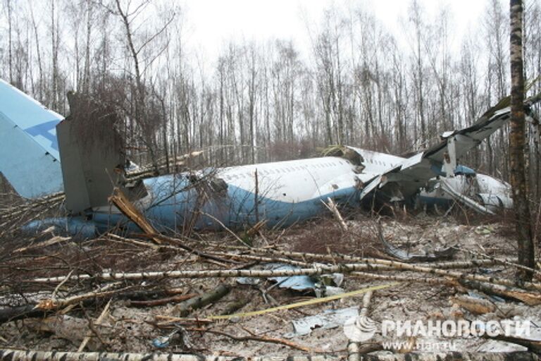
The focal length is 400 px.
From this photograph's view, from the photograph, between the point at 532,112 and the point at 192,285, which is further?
the point at 532,112

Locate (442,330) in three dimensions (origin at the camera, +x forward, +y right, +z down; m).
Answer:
(3.90, 1.65, 1.44)

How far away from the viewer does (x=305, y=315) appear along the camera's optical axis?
15.5 feet

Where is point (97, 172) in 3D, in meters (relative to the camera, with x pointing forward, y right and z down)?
(8.18, -3.49, -0.16)

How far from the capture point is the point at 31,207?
9102 millimetres

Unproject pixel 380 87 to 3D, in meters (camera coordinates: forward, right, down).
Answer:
(35.84, 9.70, -8.27)

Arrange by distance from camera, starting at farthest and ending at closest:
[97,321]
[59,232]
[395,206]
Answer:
[395,206], [59,232], [97,321]

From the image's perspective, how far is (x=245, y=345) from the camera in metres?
3.98

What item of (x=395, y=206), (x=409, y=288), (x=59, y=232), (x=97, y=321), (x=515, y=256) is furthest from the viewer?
(x=395, y=206)

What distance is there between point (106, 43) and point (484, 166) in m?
28.6

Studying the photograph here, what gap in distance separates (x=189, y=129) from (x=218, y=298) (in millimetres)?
33494

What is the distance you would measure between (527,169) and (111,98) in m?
9.62

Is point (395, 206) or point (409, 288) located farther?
point (395, 206)

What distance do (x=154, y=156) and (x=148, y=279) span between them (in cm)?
662

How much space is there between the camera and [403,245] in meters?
7.77

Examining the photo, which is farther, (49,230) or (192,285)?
(49,230)

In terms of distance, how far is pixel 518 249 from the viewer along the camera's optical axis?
5.00 m

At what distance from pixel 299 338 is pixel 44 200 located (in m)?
7.73

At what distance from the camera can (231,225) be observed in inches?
381

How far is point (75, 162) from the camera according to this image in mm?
7793

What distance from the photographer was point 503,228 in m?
8.49

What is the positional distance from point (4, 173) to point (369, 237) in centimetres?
850

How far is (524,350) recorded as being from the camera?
321 cm
